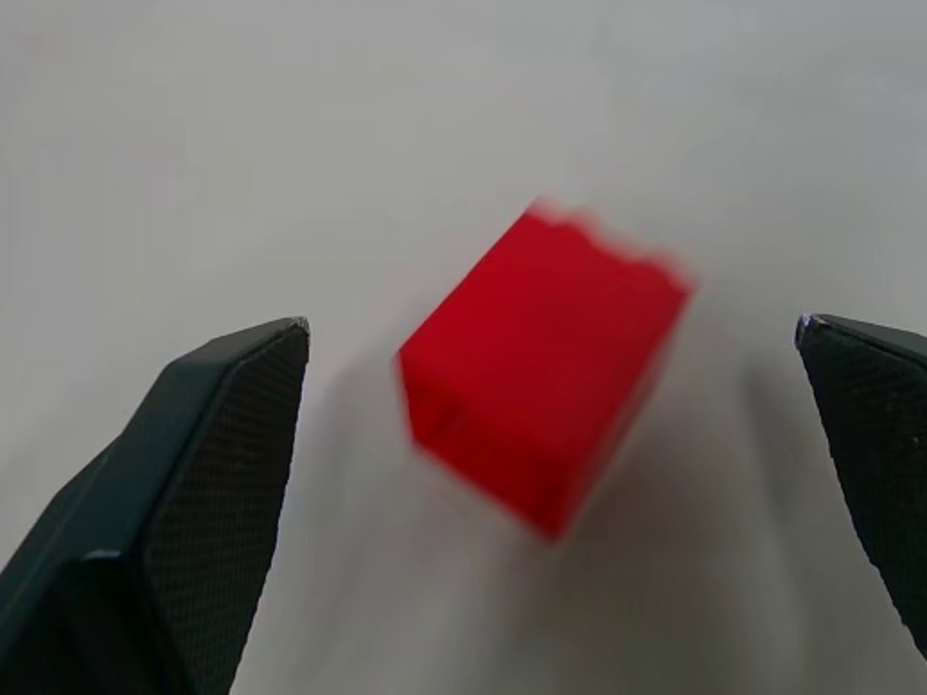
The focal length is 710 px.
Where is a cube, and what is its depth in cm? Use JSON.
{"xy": [541, 365], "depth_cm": 9.6}
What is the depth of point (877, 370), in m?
0.08
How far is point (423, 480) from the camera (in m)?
0.12
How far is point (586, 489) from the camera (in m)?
0.11
